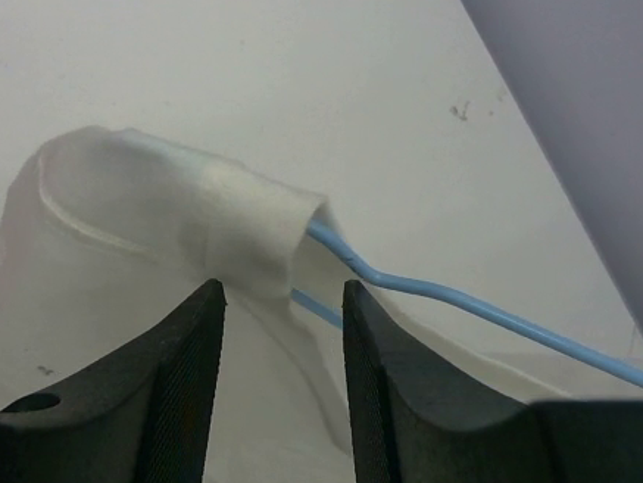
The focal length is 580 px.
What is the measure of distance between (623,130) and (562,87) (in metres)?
0.09

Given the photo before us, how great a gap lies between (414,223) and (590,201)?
282 mm

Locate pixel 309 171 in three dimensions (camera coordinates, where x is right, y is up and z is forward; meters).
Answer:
(-0.012, 0.071, 0.581)

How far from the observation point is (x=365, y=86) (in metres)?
0.65

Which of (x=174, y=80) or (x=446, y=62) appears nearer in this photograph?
(x=174, y=80)

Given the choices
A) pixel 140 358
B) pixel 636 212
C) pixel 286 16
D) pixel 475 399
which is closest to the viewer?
pixel 475 399

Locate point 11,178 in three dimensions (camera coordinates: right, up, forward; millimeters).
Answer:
(-259, 52, 467)

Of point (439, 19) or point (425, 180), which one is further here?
point (439, 19)

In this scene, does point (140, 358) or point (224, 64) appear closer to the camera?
point (140, 358)

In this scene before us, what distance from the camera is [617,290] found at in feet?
2.29

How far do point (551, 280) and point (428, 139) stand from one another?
213mm

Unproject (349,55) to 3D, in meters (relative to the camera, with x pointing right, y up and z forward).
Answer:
(0.032, 0.213, 0.650)

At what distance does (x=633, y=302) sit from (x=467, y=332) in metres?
0.29

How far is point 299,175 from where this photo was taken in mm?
574

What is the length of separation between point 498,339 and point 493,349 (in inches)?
0.50

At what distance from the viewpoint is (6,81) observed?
0.49m

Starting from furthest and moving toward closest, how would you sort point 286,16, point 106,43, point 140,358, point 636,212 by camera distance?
point 636,212, point 286,16, point 106,43, point 140,358

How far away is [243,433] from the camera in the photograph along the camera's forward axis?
463 mm

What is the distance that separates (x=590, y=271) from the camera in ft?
2.26

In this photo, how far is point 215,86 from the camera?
0.57 metres

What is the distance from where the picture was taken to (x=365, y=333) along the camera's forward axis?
0.361 feet

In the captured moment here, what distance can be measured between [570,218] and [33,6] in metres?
0.63

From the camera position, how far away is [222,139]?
554 mm
